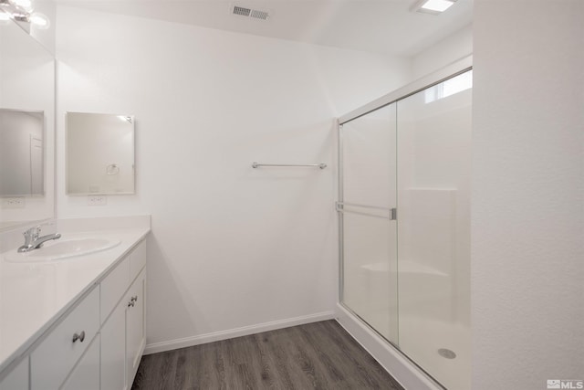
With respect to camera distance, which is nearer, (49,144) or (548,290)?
(548,290)

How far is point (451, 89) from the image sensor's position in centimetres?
142

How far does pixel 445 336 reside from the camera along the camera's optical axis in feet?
5.09

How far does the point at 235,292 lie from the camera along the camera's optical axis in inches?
86.3

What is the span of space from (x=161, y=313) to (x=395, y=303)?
1676 mm

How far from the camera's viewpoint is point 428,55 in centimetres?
253

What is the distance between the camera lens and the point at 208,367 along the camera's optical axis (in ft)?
5.95

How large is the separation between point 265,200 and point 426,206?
1.20 m

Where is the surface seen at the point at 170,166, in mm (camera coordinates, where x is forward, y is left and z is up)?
(2008, 898, 208)

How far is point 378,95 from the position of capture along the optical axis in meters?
2.61

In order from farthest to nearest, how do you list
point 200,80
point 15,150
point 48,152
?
point 200,80 → point 48,152 → point 15,150

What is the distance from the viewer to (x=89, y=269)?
104cm

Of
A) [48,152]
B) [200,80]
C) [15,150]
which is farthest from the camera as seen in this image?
[200,80]

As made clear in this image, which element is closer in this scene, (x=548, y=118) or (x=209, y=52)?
(x=548, y=118)

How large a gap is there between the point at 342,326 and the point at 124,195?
6.57ft

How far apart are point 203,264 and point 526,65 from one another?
210cm

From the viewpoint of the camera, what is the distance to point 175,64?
79.3 inches

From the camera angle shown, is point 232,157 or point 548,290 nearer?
point 548,290

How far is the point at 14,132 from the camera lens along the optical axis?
4.76 feet

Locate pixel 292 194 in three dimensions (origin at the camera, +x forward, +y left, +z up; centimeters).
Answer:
(232, 0, 1)

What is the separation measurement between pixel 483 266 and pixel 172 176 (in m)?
1.91

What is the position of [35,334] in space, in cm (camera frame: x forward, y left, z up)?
(63, 59, -32)

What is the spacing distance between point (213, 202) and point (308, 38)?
156 cm
